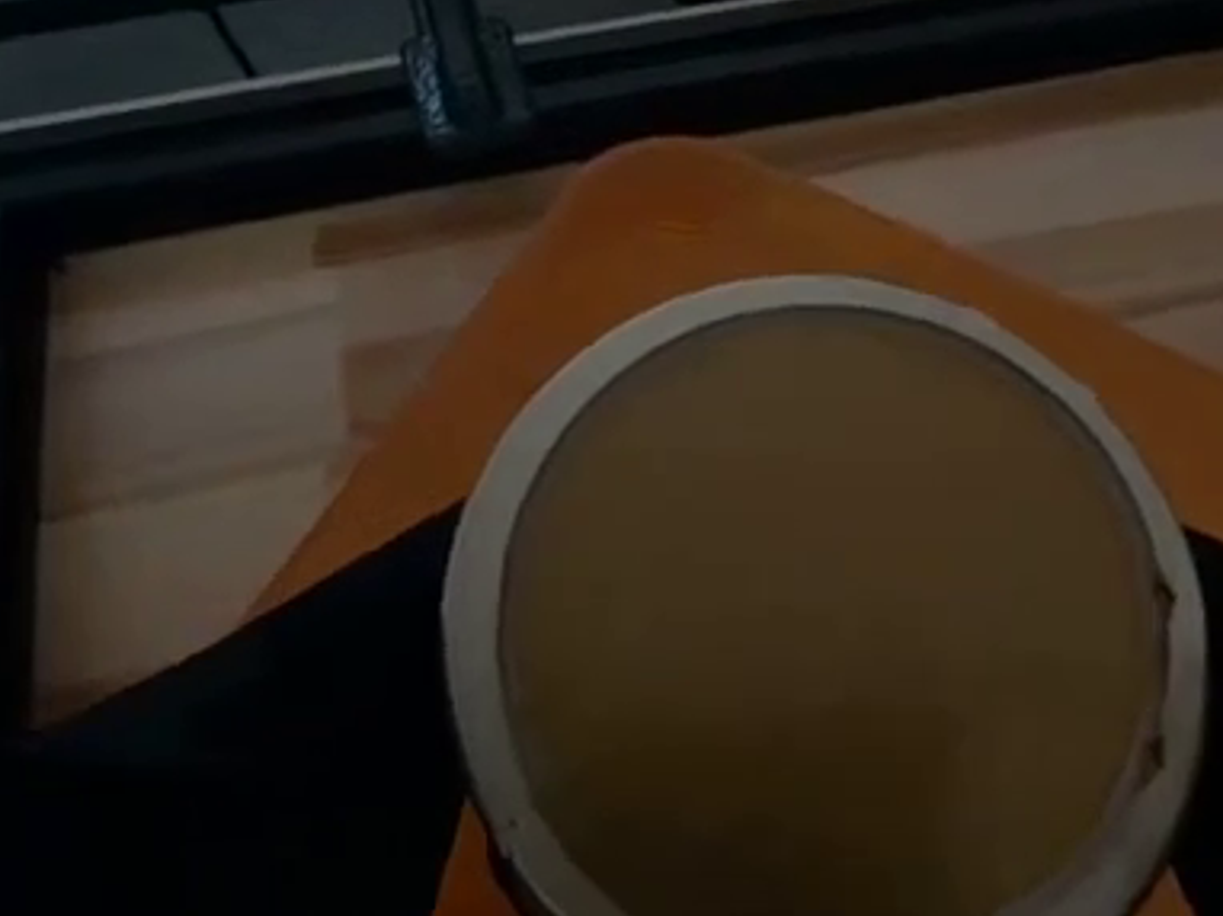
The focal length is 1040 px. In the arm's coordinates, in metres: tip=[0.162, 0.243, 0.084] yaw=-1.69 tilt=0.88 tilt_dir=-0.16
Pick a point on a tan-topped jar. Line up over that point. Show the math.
Tan-topped jar: pixel (824, 597)
Spot straight below the gripper: (794, 548)
Offset right in the image ~ -0.001 m
Offset up in the image ~ -0.013 m
Image right, in the arm's axes = (cos(yaw), sin(yaw)) = (cos(-1.69), sin(-1.69)) = (-0.119, -0.993)
Image up, in the arm's axes = (-sin(yaw), cos(yaw)) = (0.993, -0.119)
Move = offset right * image right + offset up * image up = -0.001 * (-0.119, -0.993) + (-0.013) * (0.993, -0.119) = (-0.013, 0.003) m
New position = tip + move = (0.162, 0.243) + (-0.013, 0.003) = (0.149, 0.246) m
Distance to move = sqrt((-0.013)**2 + 0.003**2) = 0.013 m
Lined up before the move (within 0.02 m)? 0.013 < 0.02, so yes
